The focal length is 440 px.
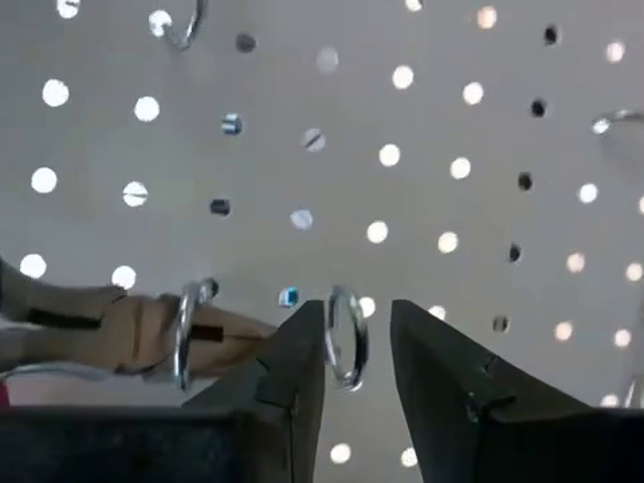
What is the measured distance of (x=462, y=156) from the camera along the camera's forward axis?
21.0 centimetres

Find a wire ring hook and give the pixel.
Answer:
(348, 340)

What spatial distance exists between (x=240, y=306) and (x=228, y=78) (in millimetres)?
101

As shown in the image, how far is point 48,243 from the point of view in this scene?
177 mm

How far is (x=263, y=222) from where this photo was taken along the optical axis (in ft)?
0.64

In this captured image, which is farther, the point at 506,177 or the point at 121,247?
the point at 506,177

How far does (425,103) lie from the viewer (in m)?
0.21

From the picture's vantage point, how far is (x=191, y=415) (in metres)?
0.04

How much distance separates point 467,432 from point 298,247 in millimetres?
139

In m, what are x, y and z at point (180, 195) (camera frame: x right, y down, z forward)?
(-0.061, -0.020, 0.188)

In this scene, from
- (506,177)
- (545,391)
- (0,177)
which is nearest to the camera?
(545,391)

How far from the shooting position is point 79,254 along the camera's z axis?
179mm

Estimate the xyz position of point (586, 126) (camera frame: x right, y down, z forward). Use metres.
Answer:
(0.135, -0.059, 0.220)

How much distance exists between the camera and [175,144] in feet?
0.61

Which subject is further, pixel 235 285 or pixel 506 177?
pixel 506 177

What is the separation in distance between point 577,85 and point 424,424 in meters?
0.21

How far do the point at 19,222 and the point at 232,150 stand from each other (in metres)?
0.09

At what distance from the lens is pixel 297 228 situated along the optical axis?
0.20 m
